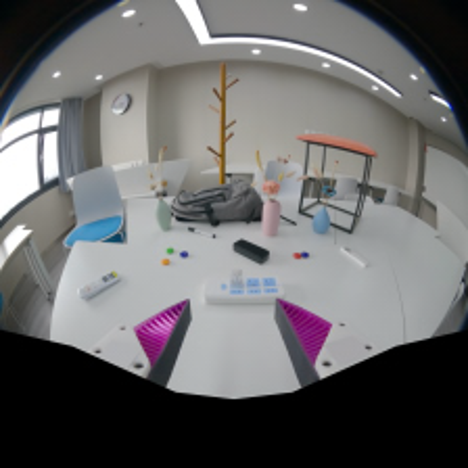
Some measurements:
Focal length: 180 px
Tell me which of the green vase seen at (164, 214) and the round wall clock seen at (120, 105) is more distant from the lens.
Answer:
The more distant is the round wall clock.
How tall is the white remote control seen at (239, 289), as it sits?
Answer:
I'd say 5.1 cm.
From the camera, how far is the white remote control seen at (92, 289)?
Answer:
It's roughly 41.3 cm from the lens.
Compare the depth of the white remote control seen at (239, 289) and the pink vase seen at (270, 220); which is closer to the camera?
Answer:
The nearer one is the white remote control.
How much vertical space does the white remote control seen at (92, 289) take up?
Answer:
Its top is 3.4 cm up.
